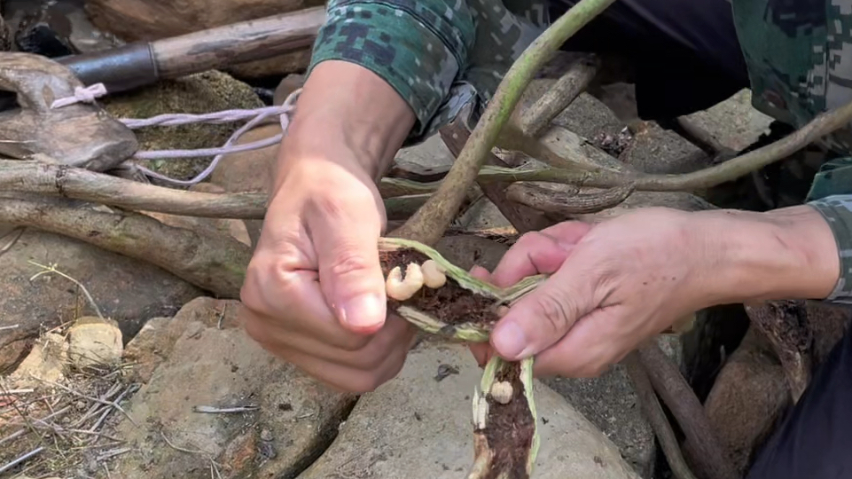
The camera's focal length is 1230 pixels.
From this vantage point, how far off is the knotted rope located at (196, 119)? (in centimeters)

71.1 cm.

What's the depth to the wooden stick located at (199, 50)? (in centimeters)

75.7 cm.

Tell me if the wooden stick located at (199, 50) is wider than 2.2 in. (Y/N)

N.

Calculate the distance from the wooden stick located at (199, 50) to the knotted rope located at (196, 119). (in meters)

0.066 m.

